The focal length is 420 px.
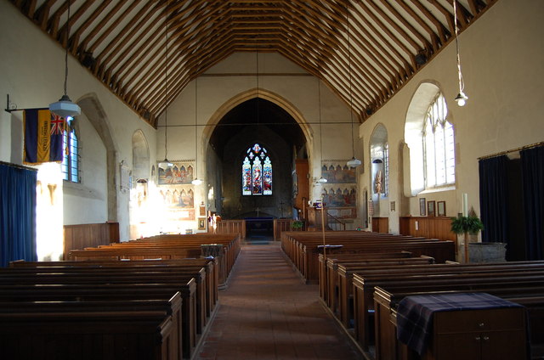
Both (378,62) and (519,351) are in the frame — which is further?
(378,62)

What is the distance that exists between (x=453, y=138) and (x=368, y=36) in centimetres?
400

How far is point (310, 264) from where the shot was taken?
8.05 metres

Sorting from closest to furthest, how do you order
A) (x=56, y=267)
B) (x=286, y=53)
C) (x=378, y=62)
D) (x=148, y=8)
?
(x=56, y=267) < (x=148, y=8) < (x=378, y=62) < (x=286, y=53)

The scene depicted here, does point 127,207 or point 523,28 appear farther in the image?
point 127,207

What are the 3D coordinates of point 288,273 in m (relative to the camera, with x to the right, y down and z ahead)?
(0.37, 2.08, 9.38)

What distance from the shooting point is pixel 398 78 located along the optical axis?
13.6 meters

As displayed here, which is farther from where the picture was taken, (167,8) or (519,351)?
(167,8)

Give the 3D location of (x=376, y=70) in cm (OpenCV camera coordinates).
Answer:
(350, -367, 1416)

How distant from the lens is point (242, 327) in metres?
5.04

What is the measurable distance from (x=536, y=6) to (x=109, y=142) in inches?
465

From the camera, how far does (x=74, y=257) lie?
800 cm

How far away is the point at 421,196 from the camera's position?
12.9 meters

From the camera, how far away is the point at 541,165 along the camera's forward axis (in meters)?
6.99

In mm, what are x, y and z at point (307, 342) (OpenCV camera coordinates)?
(368, 1697, 4426)

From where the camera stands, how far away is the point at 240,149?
2944 cm

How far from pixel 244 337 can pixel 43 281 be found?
2167 mm

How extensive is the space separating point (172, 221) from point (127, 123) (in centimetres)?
535

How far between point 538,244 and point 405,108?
23.2 feet

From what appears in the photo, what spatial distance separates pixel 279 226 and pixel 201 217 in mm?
3736

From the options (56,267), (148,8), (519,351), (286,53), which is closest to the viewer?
(519,351)

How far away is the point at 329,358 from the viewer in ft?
12.9

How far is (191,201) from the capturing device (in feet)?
61.0
